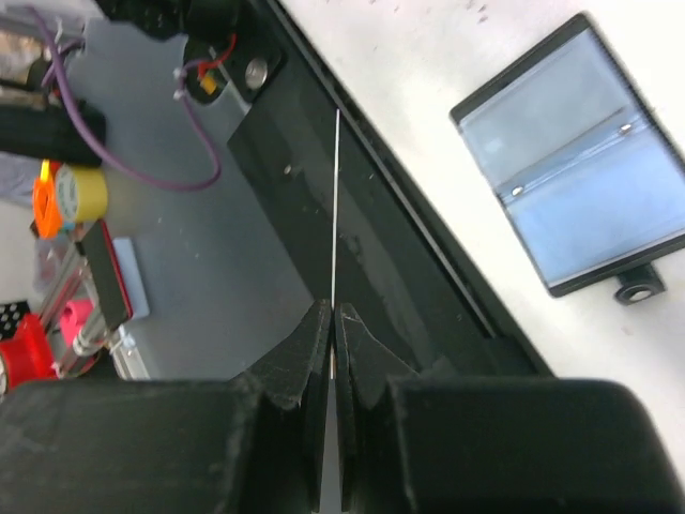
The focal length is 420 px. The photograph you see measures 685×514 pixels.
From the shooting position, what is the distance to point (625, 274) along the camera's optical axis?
263 mm

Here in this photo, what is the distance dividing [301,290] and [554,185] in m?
0.256

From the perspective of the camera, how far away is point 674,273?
25.3 cm

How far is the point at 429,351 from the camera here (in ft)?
1.175

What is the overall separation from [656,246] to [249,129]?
0.377 meters

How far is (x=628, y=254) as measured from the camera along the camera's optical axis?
0.852 ft

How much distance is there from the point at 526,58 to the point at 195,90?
37.5 centimetres

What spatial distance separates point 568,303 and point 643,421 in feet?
0.960

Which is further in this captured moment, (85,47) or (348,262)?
(85,47)

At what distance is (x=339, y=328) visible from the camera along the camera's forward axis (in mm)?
115

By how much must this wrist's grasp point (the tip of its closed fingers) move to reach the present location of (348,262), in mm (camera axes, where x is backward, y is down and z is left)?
(-249, -12, -11)

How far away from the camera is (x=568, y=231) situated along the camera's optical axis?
27.9 cm

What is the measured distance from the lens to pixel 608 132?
0.263 m

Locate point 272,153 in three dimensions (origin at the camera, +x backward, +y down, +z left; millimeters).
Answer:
(-439, -106, 71)

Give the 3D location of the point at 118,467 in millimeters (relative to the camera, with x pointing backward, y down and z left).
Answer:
(-29, 15, 15)

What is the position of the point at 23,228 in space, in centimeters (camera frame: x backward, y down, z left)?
(-236.8, -15.3, 180.3)

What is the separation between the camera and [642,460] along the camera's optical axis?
0.030 m

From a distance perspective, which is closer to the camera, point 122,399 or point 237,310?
point 122,399

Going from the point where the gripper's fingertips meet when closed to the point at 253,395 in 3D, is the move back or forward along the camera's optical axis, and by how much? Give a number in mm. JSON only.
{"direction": "back", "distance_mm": 110}

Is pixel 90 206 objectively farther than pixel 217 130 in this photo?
Yes

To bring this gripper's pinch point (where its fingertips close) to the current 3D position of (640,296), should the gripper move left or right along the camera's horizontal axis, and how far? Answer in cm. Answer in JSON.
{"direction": "right", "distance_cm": 17.5}

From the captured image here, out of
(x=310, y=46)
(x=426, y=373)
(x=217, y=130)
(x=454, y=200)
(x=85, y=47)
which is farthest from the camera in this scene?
(x=85, y=47)

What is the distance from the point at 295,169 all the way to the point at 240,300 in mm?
174

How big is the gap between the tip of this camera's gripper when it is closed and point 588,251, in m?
0.207

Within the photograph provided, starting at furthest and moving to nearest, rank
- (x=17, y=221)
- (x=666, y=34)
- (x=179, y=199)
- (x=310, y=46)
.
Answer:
1. (x=17, y=221)
2. (x=179, y=199)
3. (x=310, y=46)
4. (x=666, y=34)

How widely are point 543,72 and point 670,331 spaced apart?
0.609 ft

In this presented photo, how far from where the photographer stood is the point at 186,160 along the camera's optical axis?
0.527 metres
